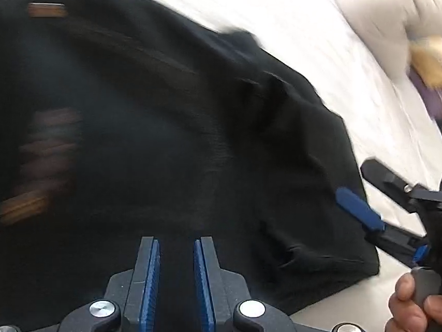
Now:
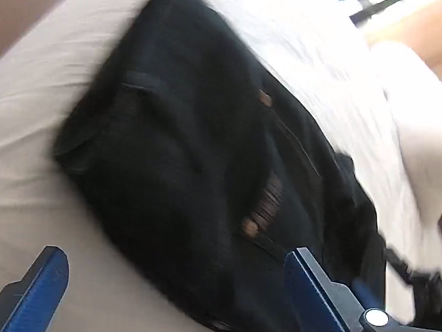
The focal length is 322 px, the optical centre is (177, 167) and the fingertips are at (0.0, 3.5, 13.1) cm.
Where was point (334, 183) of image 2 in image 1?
[224, 69]
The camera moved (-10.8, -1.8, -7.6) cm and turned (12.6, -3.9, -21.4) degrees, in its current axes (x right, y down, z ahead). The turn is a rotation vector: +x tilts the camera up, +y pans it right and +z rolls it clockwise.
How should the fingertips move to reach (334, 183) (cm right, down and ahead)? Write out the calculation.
Same point in image 1: (224, 69)
Lens distortion: too large to triangulate
Depth: about 32.2 cm
Right of the camera: about 17.2 cm
Down from the camera: about 1.8 cm
From the fingertips = (right, down, depth) - fingertips = (17.2, 1.8, 32.2) - (0.0, 3.5, 13.1) = (17.2, -1.7, 19.1) cm
Is that point where the fingertips would close? no
